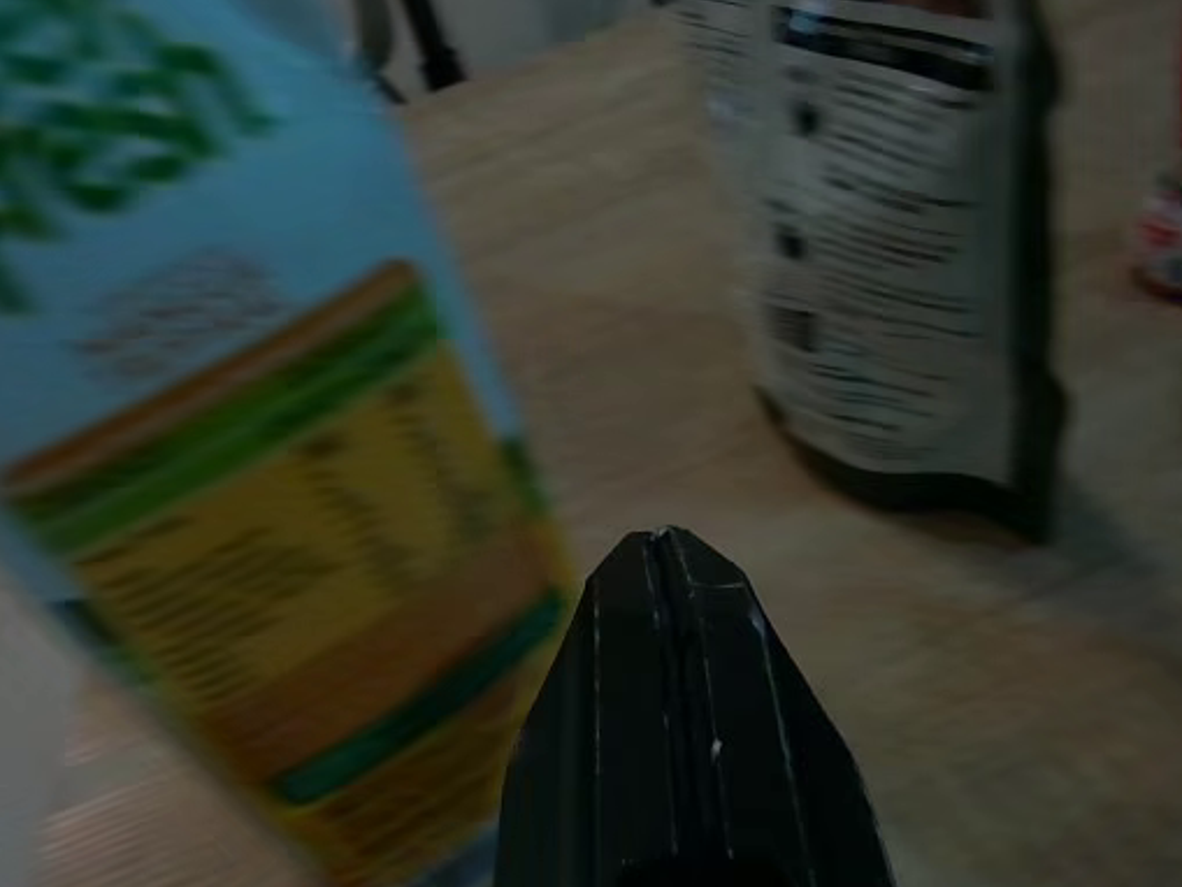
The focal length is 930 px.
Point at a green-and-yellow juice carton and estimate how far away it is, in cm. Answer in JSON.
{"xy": [191, 428], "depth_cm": 10.3}
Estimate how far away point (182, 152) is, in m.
0.094
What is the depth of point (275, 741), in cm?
12.9
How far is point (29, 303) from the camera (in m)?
0.091
